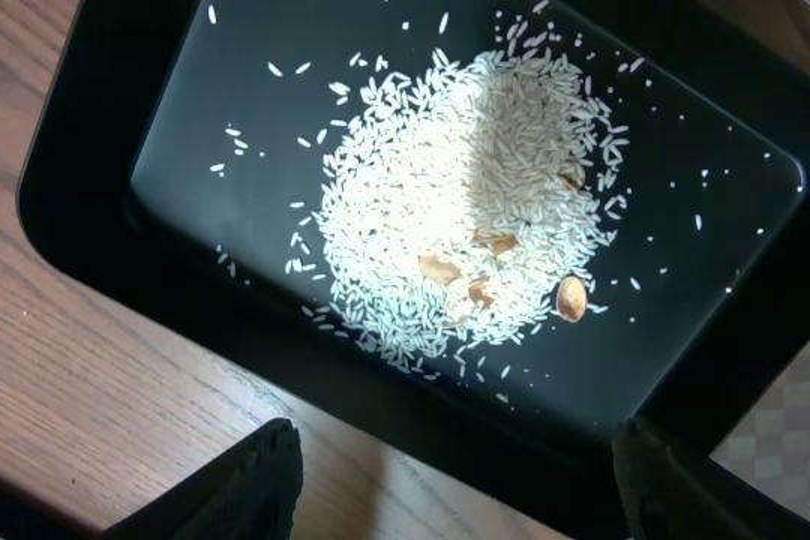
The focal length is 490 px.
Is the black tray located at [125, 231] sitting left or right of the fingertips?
The answer is left.
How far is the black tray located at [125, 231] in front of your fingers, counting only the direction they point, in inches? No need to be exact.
5in from the fingertips.
